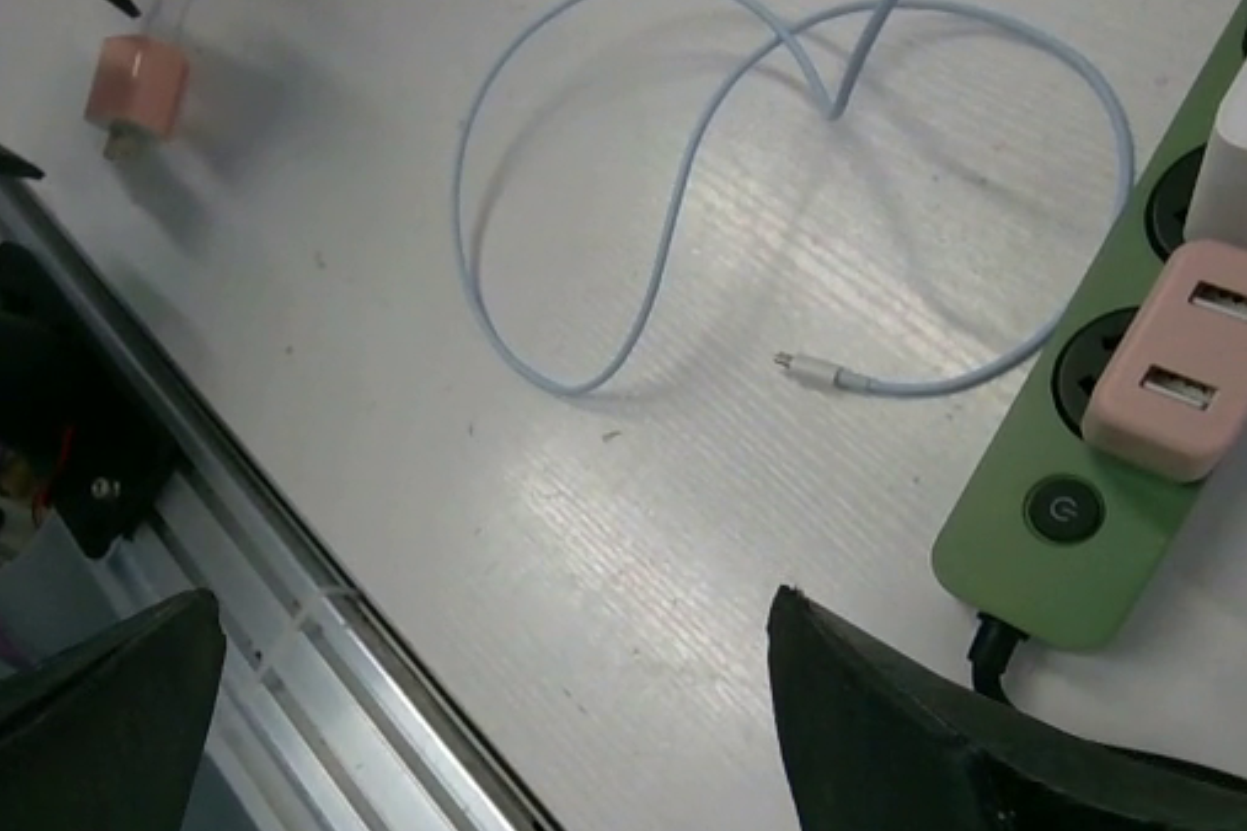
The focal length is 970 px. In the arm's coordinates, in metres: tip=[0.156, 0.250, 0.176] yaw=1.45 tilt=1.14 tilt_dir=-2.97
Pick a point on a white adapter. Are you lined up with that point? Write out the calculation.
White adapter: at (1238, 205)
Where the gripper would land if lowered straight down: (806, 641)
Error right in the picture ≈ 0.111 m
Error up in the picture ≈ 0.083 m
Picture right, in the arm's axes = (cos(yaw), sin(yaw)) = (cos(1.45), sin(1.45)) = (0.121, 0.993)
Picture up, in the arm's axes = (-sin(yaw), cos(yaw)) = (-0.993, 0.121)
Move = error right × picture right + error up × picture up = 0.111 × (0.121, 0.993) + 0.083 × (-0.993, 0.121) = (-0.069, 0.120) m
Target = tip + move = (0.156, 0.250) + (-0.069, 0.120) = (0.087, 0.370) m
Length of the move = √((-0.069)² + 0.120²) = 0.138 m
Lined up (within 0.02 m)? 0.138 ≥ 0.02, so no
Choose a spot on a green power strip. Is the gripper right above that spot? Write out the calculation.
Green power strip: at (1053, 542)
Where the gripper would land if lowered straight down: (806, 641)
Error right in the picture ≈ 0.070 m
Error up in the picture ≈ 0.023 m
Picture right, in the arm's axes = (cos(yaw), sin(yaw)) = (cos(1.45), sin(1.45)) = (0.121, 0.993)
Picture up, in the arm's axes = (-sin(yaw), cos(yaw)) = (-0.993, 0.121)
Move = error right × picture right + error up × picture up = 0.070 × (0.121, 0.993) + 0.023 × (-0.993, 0.121) = (-0.014, 0.072) m
Target = tip + move = (0.156, 0.250) + (-0.014, 0.072) = (0.142, 0.322) m
Length of the move = √((-0.014)² + 0.072²) = 0.073 m
Lined up (within 0.02 m)? 0.073 ≥ 0.02, so no
